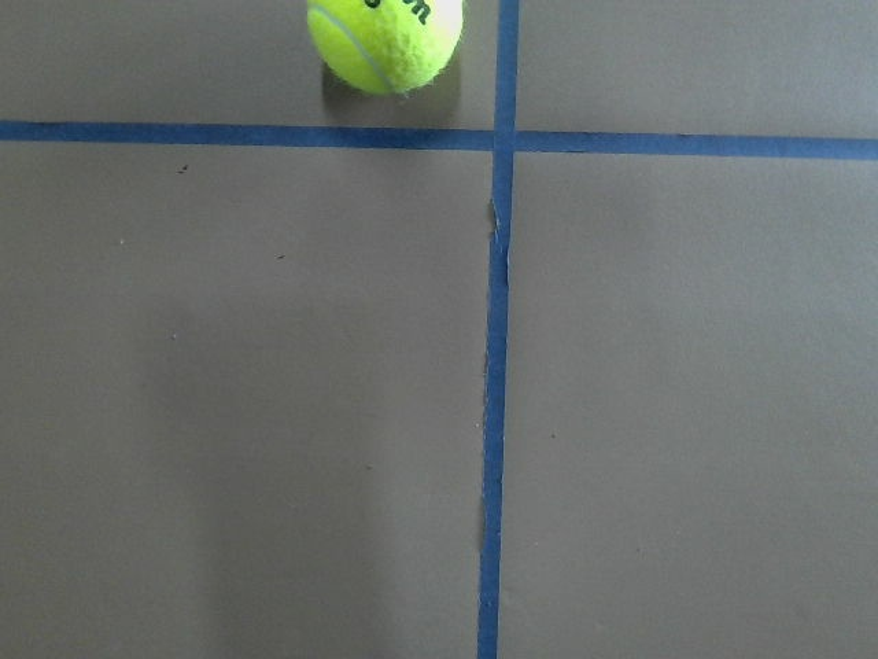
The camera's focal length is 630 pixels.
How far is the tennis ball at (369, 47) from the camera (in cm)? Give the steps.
Real size ≈ 5.9 cm
Edge pixels: (317, 47), (454, 47)
Size in the image = 454 - 317 = 137 px
Depth = focal length * real size / size in the image = 630 * 5.9 / 137 = 27.1 cm
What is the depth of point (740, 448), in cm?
32.1
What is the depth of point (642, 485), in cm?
32.3
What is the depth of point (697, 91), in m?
0.312
